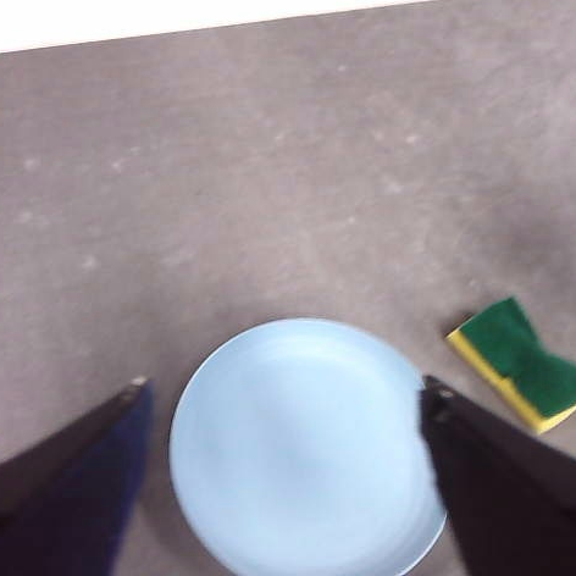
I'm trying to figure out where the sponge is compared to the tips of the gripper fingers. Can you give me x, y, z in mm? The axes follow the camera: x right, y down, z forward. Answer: (192, 36, 310)
